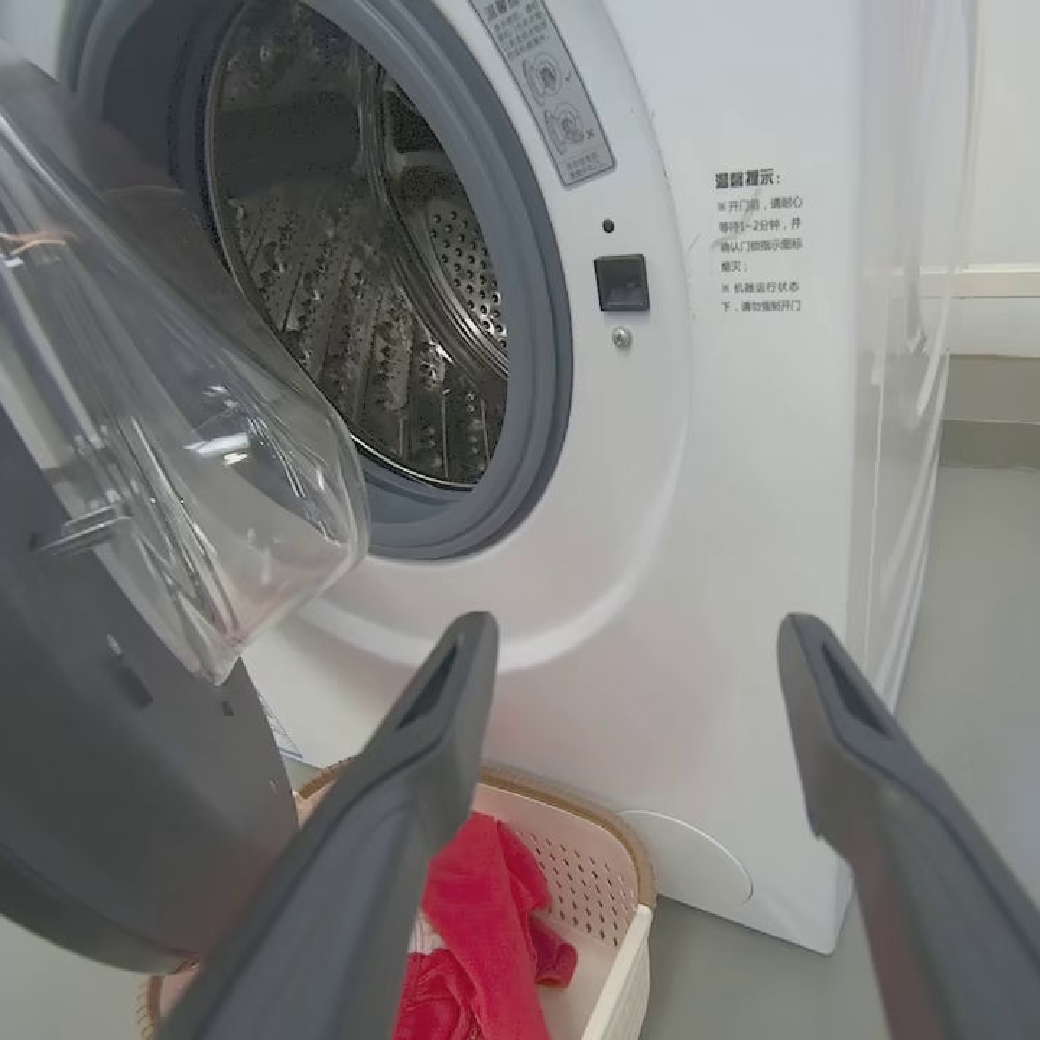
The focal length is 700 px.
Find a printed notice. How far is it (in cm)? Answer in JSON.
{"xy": [760, 240], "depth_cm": 23.1}
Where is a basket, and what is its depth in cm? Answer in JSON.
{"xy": [587, 847], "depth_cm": 43.1}
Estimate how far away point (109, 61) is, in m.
0.324
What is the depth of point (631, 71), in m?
0.225
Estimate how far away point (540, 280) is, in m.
0.294
